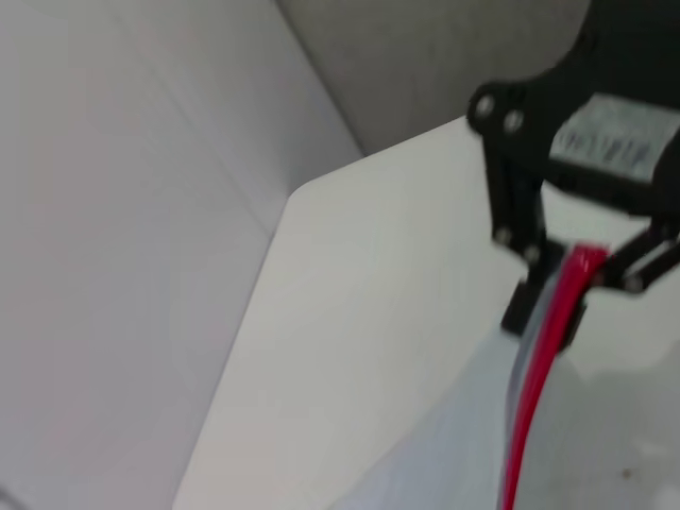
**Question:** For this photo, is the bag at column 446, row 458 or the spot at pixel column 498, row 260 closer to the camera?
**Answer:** The bag at column 446, row 458 is closer.

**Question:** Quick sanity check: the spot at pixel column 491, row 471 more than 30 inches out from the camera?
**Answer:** No.

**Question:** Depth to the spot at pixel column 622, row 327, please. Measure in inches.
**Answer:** 15.0 inches or so.

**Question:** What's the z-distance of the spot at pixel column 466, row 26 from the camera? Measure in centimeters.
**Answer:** Approximately 88.0 centimeters.

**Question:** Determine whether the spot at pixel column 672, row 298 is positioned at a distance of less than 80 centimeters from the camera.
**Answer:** Yes.

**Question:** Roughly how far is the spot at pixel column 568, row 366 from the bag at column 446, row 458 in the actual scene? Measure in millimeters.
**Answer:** They're about 89 millimeters apart.

